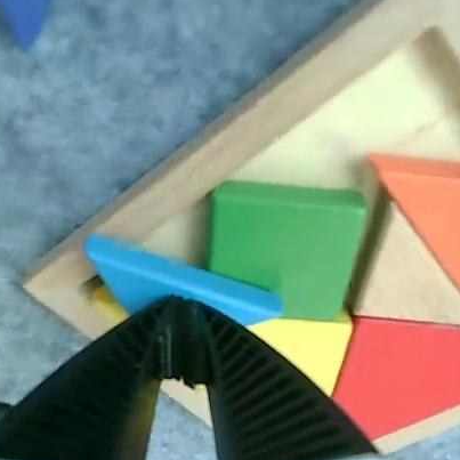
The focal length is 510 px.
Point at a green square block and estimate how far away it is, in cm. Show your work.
Location: (285, 240)
Edge pixels: (212, 245), (355, 256)
Size in the image = √((355 - 212)² + (256 - 245)²) = 143 px
True size ≈ 3.4 cm
Depth = focal length × true size / size in the image = 510 × 3.4 / 143 = 12.1 cm
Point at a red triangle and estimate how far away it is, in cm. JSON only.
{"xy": [406, 371], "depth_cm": 14.2}
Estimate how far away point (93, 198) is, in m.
0.124
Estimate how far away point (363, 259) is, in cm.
12.6
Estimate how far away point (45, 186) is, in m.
0.123
